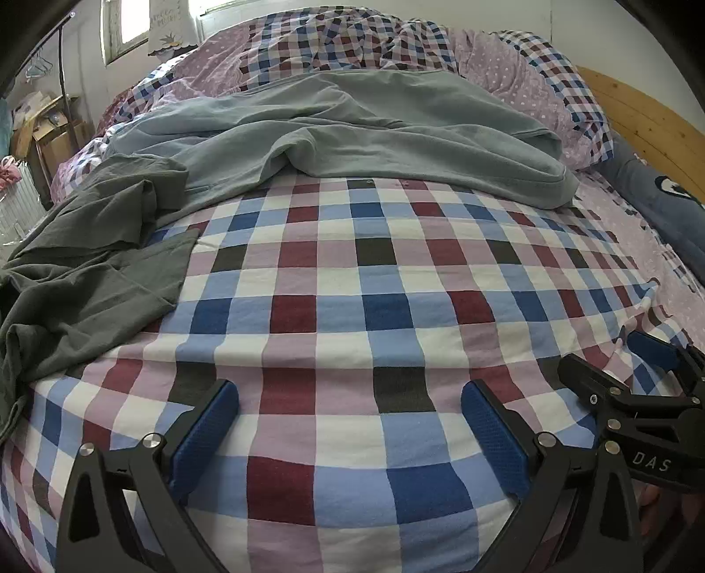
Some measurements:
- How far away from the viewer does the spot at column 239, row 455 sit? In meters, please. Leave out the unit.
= 0.08
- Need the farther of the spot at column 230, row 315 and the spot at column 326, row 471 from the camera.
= spot at column 230, row 315
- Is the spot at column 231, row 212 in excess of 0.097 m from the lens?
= yep
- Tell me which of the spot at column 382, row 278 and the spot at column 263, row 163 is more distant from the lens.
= spot at column 263, row 163
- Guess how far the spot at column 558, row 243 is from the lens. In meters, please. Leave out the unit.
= 0.19
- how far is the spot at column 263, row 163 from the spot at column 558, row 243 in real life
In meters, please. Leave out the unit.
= 0.30
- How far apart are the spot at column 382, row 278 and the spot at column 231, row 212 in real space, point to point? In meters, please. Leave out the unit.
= 0.15
